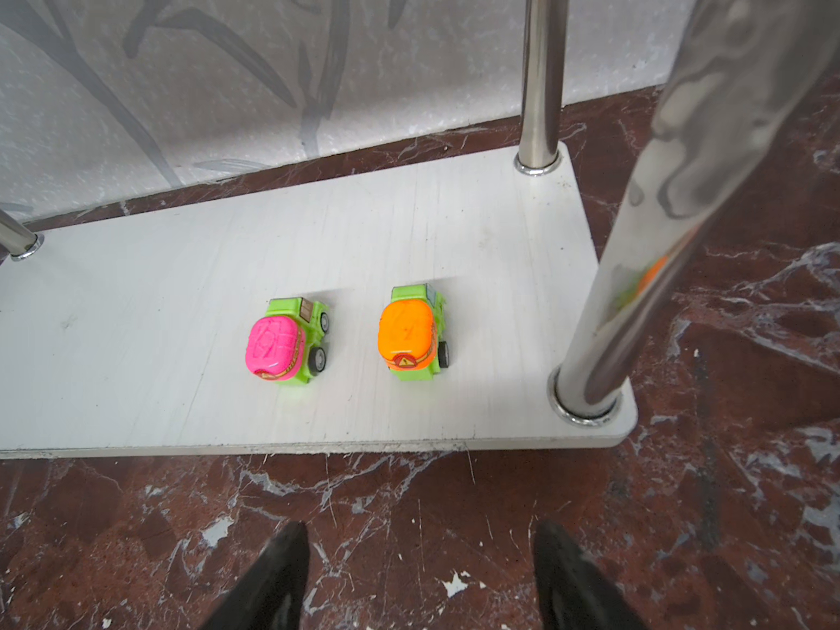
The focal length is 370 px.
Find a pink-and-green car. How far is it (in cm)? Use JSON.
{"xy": [284, 351], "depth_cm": 18.8}
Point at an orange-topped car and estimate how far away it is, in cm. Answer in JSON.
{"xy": [414, 349], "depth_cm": 16.7}
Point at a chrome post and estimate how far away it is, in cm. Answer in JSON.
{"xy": [536, 159], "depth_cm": 24.8}
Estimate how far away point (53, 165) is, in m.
0.49
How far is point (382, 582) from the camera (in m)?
0.21
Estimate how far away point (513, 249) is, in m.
0.22
